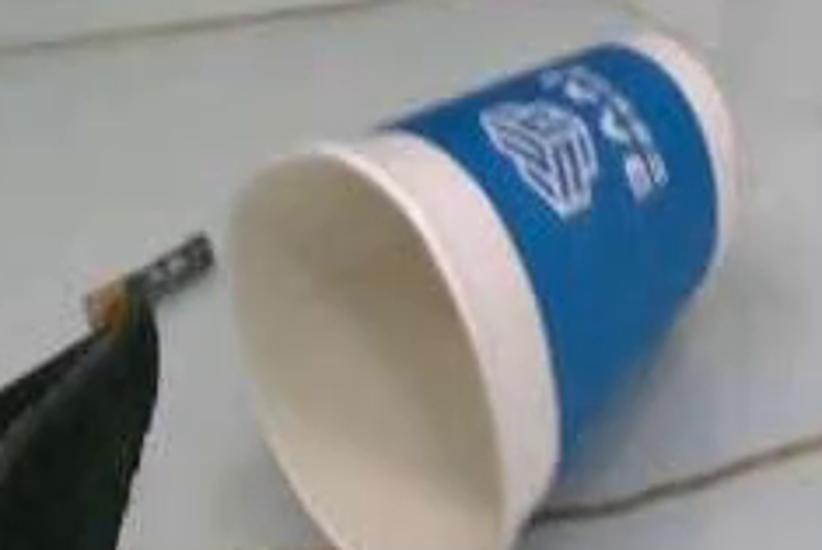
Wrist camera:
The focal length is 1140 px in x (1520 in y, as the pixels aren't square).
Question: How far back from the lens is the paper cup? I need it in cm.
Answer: About 22.0 cm

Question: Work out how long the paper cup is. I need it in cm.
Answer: About 12.1 cm

